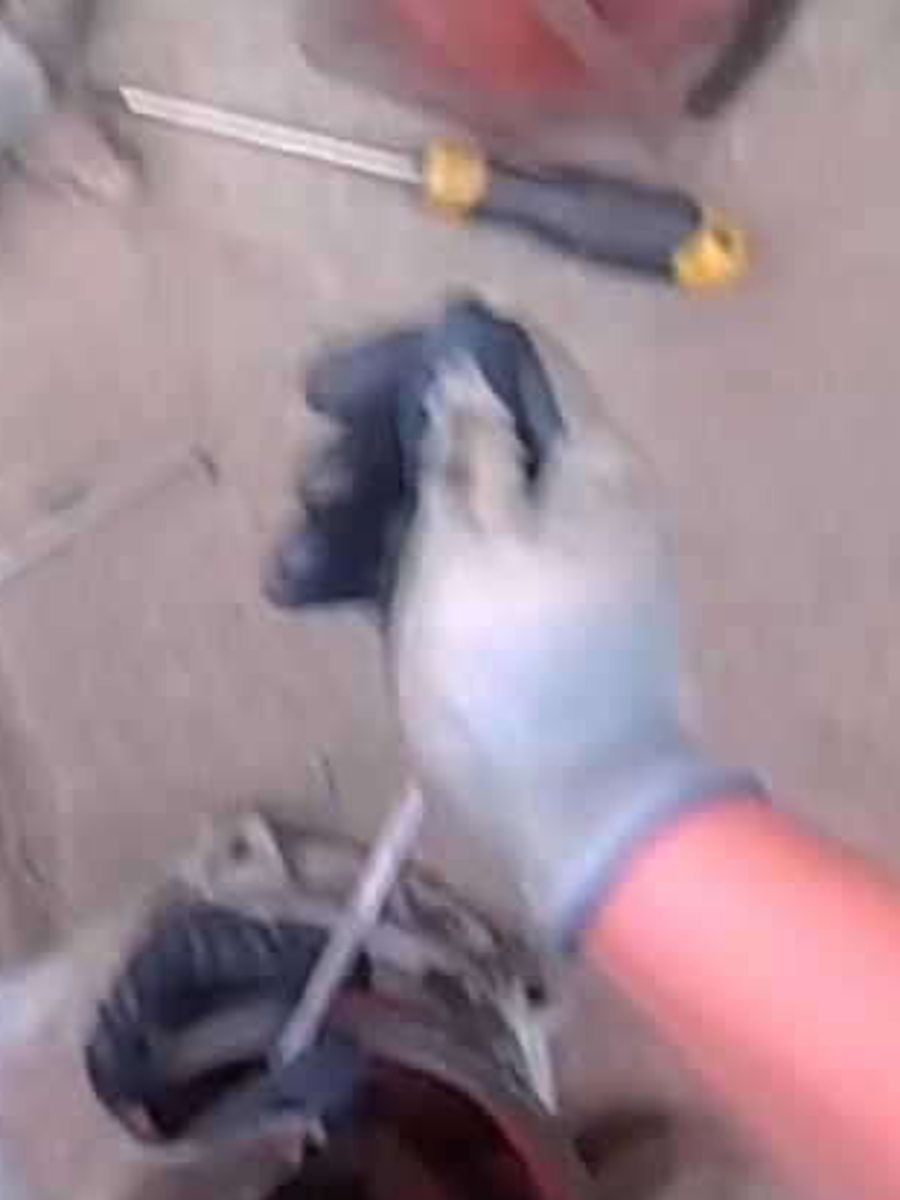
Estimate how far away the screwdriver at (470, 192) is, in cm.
59.1
